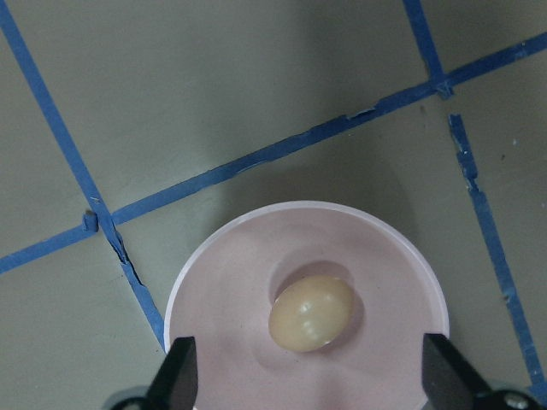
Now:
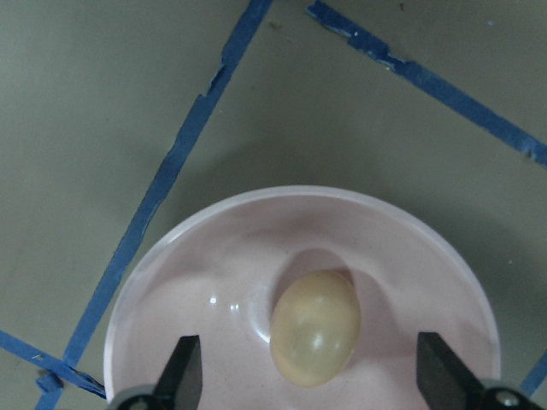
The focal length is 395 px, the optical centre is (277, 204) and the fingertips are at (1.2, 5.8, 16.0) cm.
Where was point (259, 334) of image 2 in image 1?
[262, 291]
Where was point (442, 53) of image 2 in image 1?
[503, 201]
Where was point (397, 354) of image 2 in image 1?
[344, 364]
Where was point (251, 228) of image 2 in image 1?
[318, 224]
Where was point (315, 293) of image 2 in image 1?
[328, 291]
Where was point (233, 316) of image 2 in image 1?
[256, 268]
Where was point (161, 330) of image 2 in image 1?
[216, 253]
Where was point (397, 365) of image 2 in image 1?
[338, 371]
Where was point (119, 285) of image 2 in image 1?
[193, 194]
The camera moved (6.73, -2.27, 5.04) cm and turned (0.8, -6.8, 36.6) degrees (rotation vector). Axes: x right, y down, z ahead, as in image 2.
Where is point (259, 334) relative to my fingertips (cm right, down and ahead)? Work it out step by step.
Match in image 1: (262, 291)
Lens distortion: small
With the camera's turn undone = (262, 291) rotated by (-0.8, 6.8, -36.6) degrees = (363, 274)
Parallax in x = 363 − 259 = 104 px
Pixels from centre = 363 − 277 = 86 px
Depth = (focal length × move right − pixels from centre × move ahead) ÷ parallax = (395 × 6.73 − 86 × 5.04) ÷ 104 = (2658.35 − 433.44) ÷ 104 = 2224.91 ÷ 104 = 21.4 cm
Right of the camera = (x − centre x) × depth ÷ focal length = (259 − 277) × 21.4 ÷ 395 = -1.0 cm
Down from the camera = (y − centre y) × depth ÷ focal length = (334 − 204) × 21.4 ÷ 395 = 7.0 cm
From the fingertips = (right, down, depth) − fingertips = (-1.0, 7.0, 21.4) − (1.2, 5.8, 16.0) = (-2.2, 1.2, 5.4) cm
If I closed now, would that point be between the fingertips? no
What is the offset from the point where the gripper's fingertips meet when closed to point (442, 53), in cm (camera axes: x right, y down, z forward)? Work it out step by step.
Match in image 1: (503, 201)
Lens distortion: small
With the camera's turn undone = (503, 201) rotated by (-0.8, 6.8, -36.6) degrees = (517, 47)
Parallax in x = 517 − 442 = 75 px
Pixels from centre = 517 − 277 = 240 px
Depth = (focal length × move right − pixels from centre × move ahead) ÷ parallax = (395 × 6.73 − 240 × 5.04) ÷ 75 = (2658.35 − 1209.6) ÷ 75 = 1448.75 ÷ 75 = 19.3 cm
Right of the camera = (x − centre x) × depth ÷ focal length = (442 − 277) × 19.3 ÷ 395 = 8.1 cm
Down from the camera = (y − centre y) × depth ÷ focal length = (53 − 204) × 19.3 ÷ 395 = -7.4 cm
From the fingertips = (right, down, depth) − fingertips = (8.1, -7.4, 19.3) − (1.2, 5.8, 16.0) = (6.9, -13.2, 3.3) cm
If I closed now, would that point be between the fingertips? no
